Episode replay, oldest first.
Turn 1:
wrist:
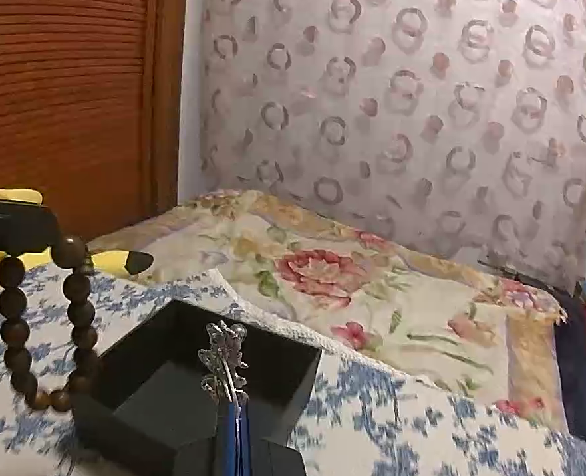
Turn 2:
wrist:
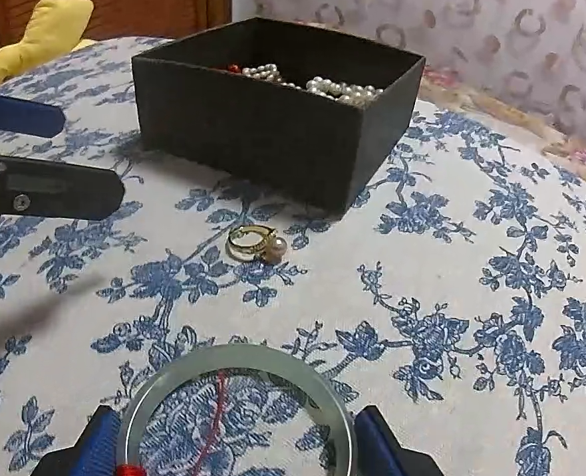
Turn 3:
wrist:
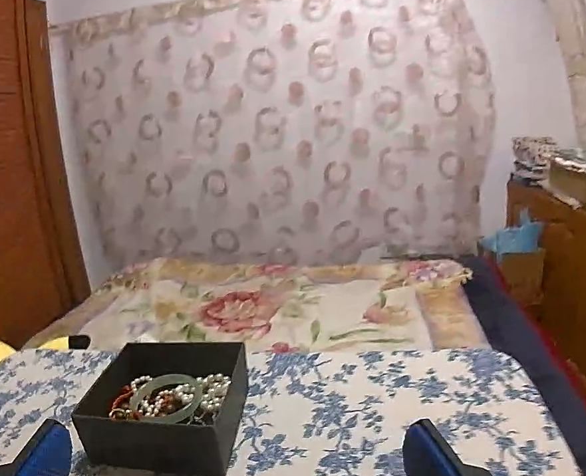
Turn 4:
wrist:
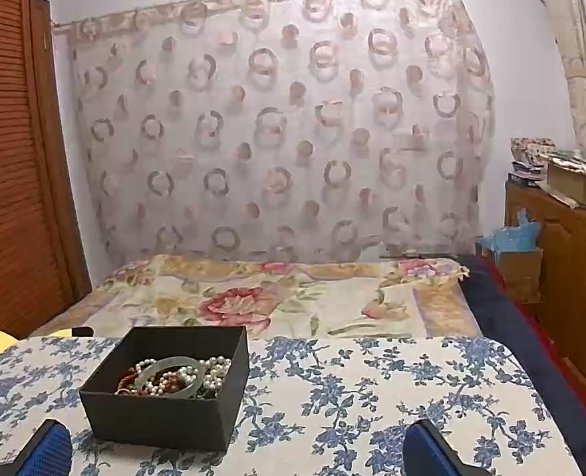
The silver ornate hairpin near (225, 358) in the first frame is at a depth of 0.14 metres.
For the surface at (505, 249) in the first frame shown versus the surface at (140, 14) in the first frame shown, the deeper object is the surface at (505, 249) in the first frame shown.
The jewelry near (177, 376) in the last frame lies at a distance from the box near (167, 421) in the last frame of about 0.10 metres.
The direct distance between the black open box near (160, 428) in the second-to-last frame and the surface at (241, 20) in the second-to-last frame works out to 2.15 metres.
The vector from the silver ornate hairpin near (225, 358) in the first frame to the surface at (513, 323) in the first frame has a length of 1.12 metres.
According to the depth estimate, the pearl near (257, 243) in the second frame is 0.18 metres from the camera.
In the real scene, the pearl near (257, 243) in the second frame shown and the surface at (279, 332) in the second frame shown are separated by 0.05 metres, point to point.
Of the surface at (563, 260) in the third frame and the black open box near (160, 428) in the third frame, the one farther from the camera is the surface at (563, 260) in the third frame.
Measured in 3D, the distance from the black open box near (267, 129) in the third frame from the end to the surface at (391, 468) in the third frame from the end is 0.15 metres.
